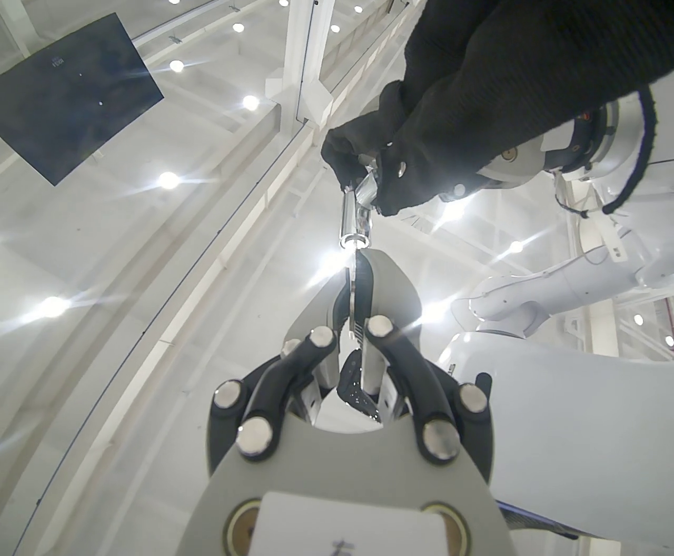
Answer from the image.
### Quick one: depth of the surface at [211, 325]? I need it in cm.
roughly 356 cm

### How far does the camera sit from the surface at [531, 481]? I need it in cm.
roughly 28 cm

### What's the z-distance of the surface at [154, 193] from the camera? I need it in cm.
roughly 337 cm

